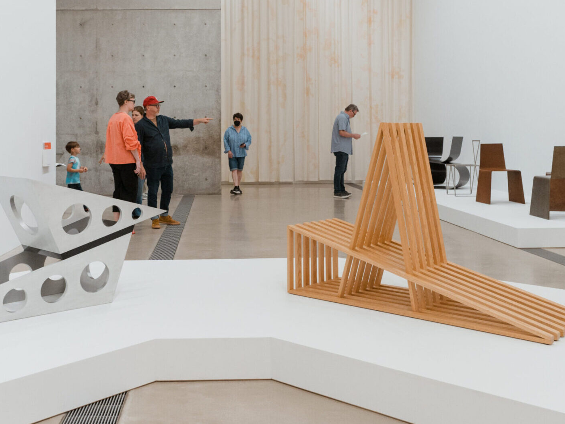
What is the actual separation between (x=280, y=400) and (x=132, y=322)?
2.57 ft

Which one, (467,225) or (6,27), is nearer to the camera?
(6,27)

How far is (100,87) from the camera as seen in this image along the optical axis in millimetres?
10841

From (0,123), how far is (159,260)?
1772 millimetres

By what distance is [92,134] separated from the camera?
1088cm

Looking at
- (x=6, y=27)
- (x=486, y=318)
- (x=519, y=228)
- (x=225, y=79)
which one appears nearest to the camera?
(x=486, y=318)

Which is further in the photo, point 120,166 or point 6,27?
point 120,166

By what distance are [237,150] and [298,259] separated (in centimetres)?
861

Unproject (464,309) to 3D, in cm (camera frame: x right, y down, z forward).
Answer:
(85, 45, 295)

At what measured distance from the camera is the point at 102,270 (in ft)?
11.8

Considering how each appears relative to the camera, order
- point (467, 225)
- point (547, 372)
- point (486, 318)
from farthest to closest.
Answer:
point (467, 225) → point (486, 318) → point (547, 372)

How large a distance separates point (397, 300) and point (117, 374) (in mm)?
1401

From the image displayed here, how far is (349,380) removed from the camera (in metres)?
2.37

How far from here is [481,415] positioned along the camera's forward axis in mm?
2061

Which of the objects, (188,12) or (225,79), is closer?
(188,12)

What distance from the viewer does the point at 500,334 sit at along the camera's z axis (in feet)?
8.66

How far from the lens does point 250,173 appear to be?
14687 millimetres

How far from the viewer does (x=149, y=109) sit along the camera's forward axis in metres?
6.97

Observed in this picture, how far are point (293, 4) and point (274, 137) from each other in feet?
9.98

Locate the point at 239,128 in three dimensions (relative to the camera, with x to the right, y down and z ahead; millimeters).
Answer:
(-803, -1565, 11770)

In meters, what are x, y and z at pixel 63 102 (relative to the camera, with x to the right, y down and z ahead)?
(-3.80, -1.89, 10.85)

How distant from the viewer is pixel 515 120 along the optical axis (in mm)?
9742

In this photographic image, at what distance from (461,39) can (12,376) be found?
37.2 feet
